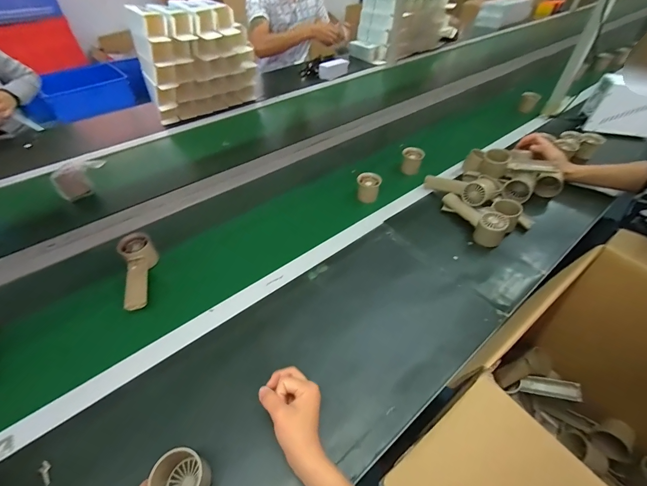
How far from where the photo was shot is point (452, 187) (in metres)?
0.729

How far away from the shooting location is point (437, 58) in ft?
5.240

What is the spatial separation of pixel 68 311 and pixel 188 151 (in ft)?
2.283

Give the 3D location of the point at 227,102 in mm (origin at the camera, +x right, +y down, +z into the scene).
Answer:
(-368, -538, 1169)

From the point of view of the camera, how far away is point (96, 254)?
2.039 feet

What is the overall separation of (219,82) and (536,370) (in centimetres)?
128.2

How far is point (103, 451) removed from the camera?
1.350ft

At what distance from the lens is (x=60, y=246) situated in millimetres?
659

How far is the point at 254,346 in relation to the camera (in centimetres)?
50.9

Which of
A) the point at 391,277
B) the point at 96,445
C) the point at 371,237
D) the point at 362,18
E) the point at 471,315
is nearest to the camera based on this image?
the point at 96,445

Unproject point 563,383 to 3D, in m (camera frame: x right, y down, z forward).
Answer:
(0.499, 0.292, 0.633)

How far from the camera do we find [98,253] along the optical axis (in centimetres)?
62.2

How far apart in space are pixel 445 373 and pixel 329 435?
0.658 feet

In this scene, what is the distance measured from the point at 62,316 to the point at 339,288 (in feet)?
1.692

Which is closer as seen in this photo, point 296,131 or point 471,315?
point 471,315

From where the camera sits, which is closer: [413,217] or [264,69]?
[413,217]

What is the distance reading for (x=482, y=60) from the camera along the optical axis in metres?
1.836

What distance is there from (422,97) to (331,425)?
1.200 m

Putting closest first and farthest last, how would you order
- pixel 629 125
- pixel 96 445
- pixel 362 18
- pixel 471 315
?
1. pixel 96 445
2. pixel 471 315
3. pixel 629 125
4. pixel 362 18

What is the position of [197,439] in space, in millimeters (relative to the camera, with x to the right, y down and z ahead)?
(-181, 281, 437)

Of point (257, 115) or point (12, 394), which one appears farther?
point (257, 115)

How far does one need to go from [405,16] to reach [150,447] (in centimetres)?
170.9

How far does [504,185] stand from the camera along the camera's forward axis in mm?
719
